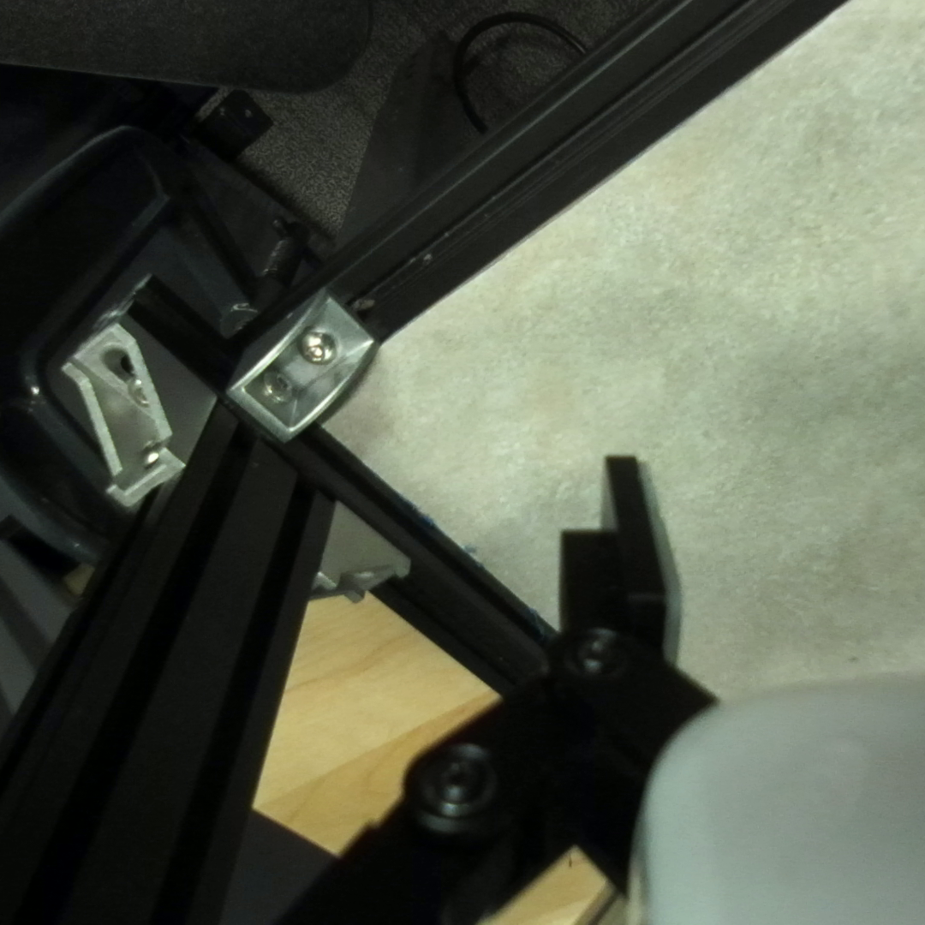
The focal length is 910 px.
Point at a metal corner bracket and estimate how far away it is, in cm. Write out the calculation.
Position in the image: (301, 363)
Edges: (253, 419), (352, 316)
Span in the image = sqrt((352 - 253)^2 + (419 - 316)^2) = 143 px
Actual span ≈ 3.5 cm
Distance from the camera = focal length * actual span / span in the image = 910 * 3.5 / 143 = 22.3 cm
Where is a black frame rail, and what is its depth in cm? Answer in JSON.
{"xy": [506, 163], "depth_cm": 20.6}
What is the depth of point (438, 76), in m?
1.04
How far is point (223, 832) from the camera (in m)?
0.16
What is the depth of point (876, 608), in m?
0.29
